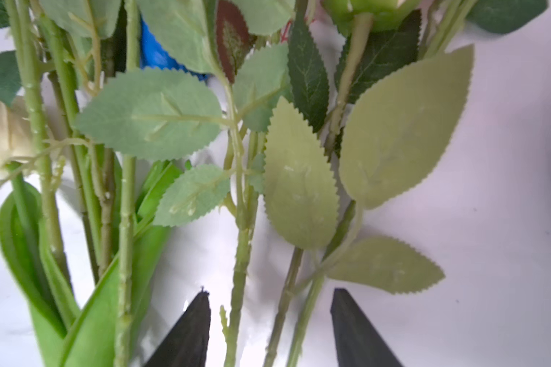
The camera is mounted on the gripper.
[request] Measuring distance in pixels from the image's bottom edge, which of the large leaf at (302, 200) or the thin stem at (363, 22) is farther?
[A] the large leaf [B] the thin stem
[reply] [B]
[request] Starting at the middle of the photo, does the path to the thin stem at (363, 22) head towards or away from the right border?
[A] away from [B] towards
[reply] [B]
